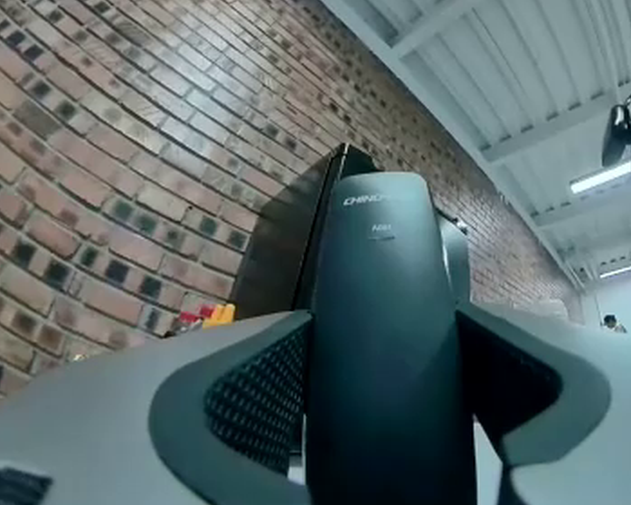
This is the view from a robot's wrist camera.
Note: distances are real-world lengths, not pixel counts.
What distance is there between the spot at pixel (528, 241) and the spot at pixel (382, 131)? 2.45 m
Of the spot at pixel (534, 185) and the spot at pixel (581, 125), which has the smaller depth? The spot at pixel (581, 125)
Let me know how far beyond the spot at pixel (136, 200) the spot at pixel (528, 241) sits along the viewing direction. 1.88 m
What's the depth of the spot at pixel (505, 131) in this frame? 1.98 m
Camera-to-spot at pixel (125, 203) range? 0.57 m
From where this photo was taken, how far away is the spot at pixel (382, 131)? 1.19 m
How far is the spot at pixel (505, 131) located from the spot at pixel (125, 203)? 2.79 m
